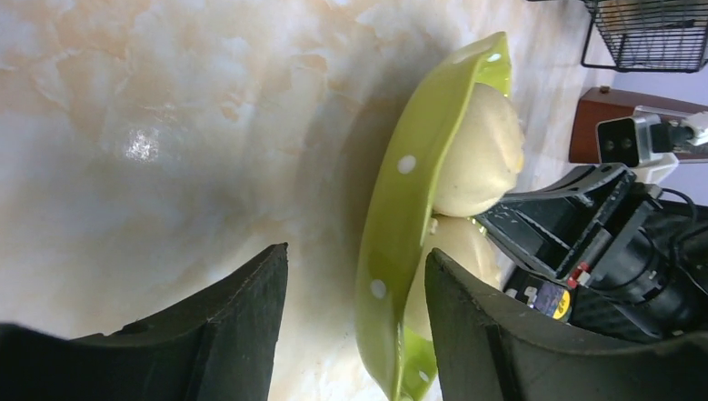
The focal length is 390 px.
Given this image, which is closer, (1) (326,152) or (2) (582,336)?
(2) (582,336)

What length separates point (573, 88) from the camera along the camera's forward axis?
0.494 m

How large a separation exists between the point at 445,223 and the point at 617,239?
0.169 metres

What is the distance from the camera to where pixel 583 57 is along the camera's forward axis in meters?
0.487

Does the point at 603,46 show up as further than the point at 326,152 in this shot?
Yes

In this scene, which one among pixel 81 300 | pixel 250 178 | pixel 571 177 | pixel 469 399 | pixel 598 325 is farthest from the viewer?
pixel 598 325

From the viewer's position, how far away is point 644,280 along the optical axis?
292 mm

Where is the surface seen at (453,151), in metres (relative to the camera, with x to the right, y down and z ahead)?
(0.043, -0.021, 0.171)

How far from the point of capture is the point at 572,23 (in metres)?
0.427

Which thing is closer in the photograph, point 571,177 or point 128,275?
point 128,275

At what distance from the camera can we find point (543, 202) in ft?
0.957

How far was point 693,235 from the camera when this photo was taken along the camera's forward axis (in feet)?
0.982

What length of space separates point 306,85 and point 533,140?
13.06 inches

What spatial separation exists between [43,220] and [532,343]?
0.118 m

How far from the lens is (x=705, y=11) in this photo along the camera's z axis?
0.304 m

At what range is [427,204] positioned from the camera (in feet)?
0.481

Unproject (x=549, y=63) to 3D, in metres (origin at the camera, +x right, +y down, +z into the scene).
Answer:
(0.198, -0.139, 0.397)

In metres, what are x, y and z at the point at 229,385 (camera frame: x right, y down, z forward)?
(-0.027, 0.041, 0.085)

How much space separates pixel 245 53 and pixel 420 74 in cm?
11.5

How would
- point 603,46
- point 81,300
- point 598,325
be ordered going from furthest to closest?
point 598,325, point 603,46, point 81,300

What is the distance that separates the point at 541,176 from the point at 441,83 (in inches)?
14.33

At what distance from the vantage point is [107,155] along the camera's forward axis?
11.0 centimetres

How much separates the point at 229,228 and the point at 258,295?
0.046m
